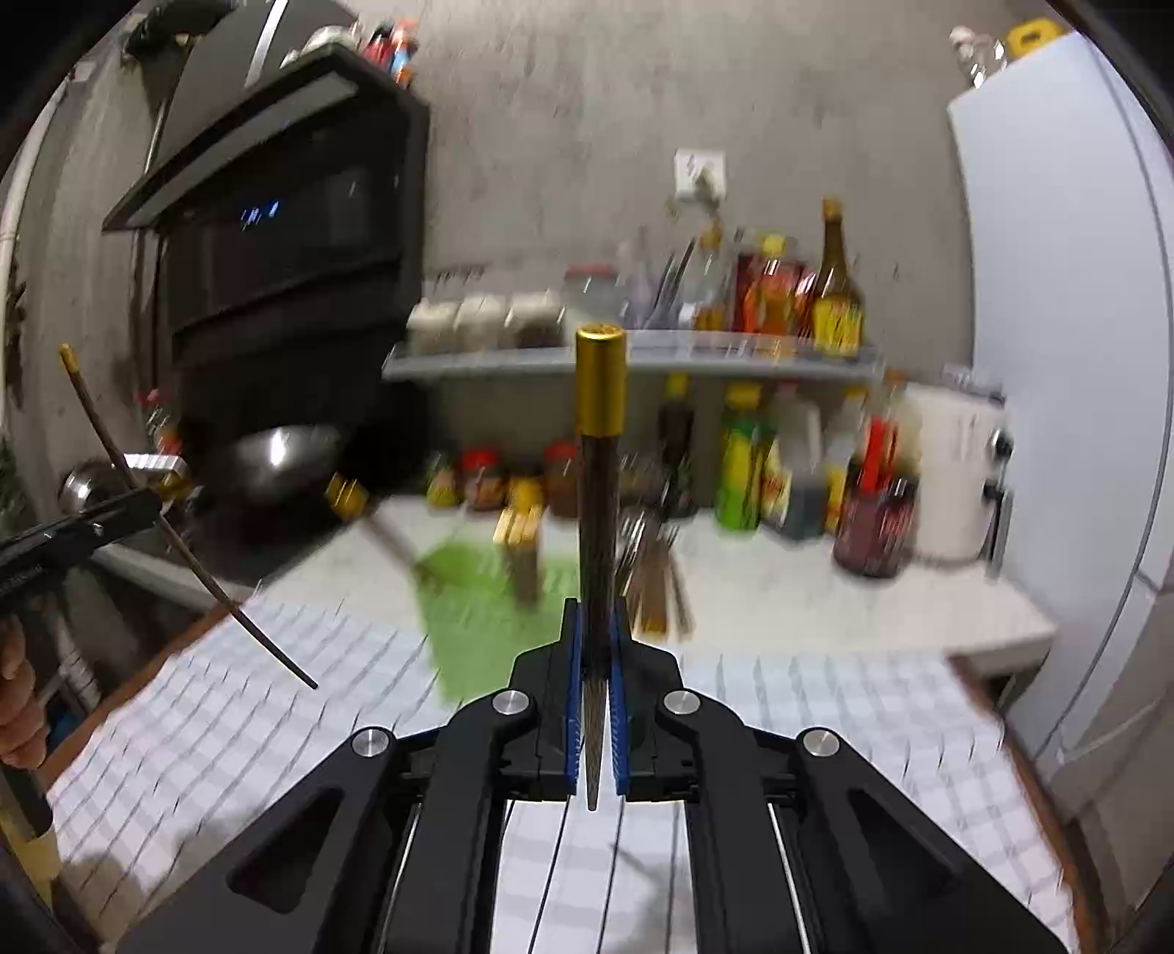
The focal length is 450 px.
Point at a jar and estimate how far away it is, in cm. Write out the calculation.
Position in the image: (483, 472)
Edges: (481, 448), (487, 510)
Span in pixels = sqrt((487 - 481)^2 + (510 - 448)^2) = 62 px
True span: about 11.2 cm
Distance = focal length * true span / span in pixels = 450 * 11.2 / 62 = 81.3 cm
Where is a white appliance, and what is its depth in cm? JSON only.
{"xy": [947, 428], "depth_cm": 50.0}
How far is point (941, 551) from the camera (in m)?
0.56
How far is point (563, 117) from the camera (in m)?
0.60
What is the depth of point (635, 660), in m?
0.09
